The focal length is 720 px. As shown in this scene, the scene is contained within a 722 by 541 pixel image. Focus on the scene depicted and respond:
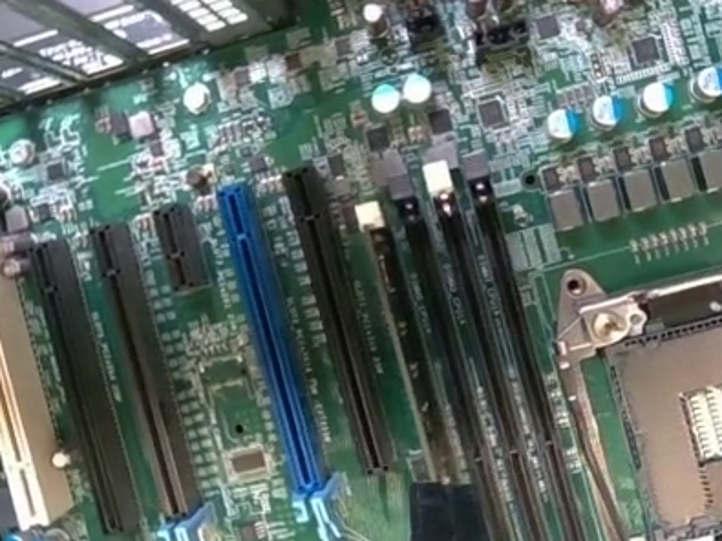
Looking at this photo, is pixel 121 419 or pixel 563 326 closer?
pixel 563 326

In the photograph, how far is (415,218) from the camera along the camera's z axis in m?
0.198

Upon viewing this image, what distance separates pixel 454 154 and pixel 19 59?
0.391 feet

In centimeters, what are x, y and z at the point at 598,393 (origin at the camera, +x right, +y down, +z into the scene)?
(6.8, 3.5, 20.5)

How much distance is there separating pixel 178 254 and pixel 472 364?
0.297 ft

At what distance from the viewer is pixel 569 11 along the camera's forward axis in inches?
7.86

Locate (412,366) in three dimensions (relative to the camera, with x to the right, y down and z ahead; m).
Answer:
(0.015, 0.028, 0.210)

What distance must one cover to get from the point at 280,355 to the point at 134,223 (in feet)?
0.205

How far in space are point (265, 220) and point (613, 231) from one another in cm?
10.1

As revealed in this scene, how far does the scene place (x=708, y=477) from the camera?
0.659 feet

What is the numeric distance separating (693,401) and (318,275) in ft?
0.366

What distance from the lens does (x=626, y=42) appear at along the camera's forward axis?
0.650 ft

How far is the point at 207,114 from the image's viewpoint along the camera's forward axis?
0.714 ft

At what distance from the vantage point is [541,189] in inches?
8.05

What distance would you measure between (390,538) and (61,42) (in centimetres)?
16.6

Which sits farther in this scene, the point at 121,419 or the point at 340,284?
the point at 121,419

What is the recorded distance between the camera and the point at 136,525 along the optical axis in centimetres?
22.7

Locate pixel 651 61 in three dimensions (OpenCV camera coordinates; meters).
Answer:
(0.082, -0.059, 0.197)

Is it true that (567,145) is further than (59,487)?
No

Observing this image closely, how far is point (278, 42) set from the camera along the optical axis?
21.3 centimetres

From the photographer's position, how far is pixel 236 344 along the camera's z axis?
22.1 centimetres
